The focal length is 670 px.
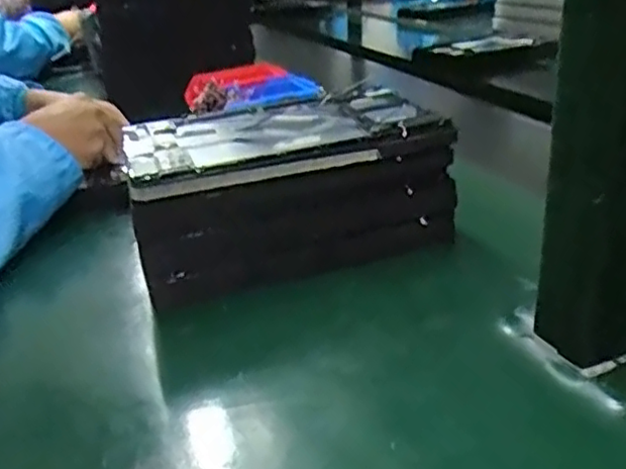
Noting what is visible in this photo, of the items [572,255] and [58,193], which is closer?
[572,255]

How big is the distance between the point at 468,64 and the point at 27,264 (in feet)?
3.37

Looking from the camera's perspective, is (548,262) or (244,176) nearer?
(548,262)

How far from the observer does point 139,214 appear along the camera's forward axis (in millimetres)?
463

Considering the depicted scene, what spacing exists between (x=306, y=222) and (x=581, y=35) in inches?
9.02

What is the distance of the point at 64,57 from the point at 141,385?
1423 millimetres

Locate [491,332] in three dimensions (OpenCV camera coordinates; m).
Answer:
(0.112, 0.061, 0.418)

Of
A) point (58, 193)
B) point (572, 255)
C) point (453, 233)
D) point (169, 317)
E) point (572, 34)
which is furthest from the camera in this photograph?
point (58, 193)

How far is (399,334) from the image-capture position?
1.393 feet

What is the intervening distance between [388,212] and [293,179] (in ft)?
0.28

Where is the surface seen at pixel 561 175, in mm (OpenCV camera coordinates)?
(135, -32, 361)

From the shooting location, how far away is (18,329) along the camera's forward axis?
20.42 inches

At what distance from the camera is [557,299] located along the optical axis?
14.81 inches

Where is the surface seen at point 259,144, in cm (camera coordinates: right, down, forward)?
(-4.4, -7.4, 54.9)

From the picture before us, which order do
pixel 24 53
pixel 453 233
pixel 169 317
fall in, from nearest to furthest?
pixel 169 317, pixel 453 233, pixel 24 53

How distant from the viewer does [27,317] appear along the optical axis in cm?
53.0

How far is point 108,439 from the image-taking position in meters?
0.36

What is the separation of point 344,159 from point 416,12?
5.534 feet

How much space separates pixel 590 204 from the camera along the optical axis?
0.35 m

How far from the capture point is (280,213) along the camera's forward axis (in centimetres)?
48.1

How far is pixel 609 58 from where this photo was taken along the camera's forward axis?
32.6 cm

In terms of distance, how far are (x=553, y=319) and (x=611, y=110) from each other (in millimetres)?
120

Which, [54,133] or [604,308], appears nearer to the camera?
[604,308]
